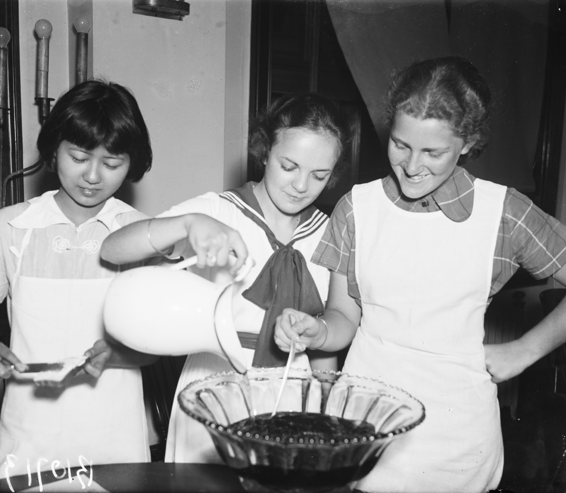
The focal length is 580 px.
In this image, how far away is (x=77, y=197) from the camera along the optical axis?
1.23 m

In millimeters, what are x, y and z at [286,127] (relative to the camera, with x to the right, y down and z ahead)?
(8, -260, 1262)

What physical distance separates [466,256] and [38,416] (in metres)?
0.98

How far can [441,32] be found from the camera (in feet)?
7.71

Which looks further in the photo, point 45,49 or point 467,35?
point 467,35

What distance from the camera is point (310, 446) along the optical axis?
2.09ft

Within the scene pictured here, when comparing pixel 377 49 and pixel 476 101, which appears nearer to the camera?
pixel 476 101

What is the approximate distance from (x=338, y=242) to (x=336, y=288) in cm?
10

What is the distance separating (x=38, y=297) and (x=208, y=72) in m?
1.07

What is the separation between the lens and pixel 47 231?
4.17ft

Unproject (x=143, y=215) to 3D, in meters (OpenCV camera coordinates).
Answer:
(-0.33, -0.07, 1.37)

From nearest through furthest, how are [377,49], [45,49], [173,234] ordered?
1. [173,234]
2. [45,49]
3. [377,49]

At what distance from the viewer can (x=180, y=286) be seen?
92 cm

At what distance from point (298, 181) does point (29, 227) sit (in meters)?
0.59

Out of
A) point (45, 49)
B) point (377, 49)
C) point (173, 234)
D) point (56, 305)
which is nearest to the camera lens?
point (173, 234)

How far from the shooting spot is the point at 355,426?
30.8 inches

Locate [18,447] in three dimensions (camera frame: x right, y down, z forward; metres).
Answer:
(-0.57, 0.43, 1.24)

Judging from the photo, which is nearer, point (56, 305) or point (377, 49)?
point (56, 305)

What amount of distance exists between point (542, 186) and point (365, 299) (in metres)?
1.96

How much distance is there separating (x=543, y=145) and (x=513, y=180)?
223 mm

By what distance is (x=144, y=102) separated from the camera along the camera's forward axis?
1.87m

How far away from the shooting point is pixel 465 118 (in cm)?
110

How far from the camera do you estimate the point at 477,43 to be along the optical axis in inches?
99.4
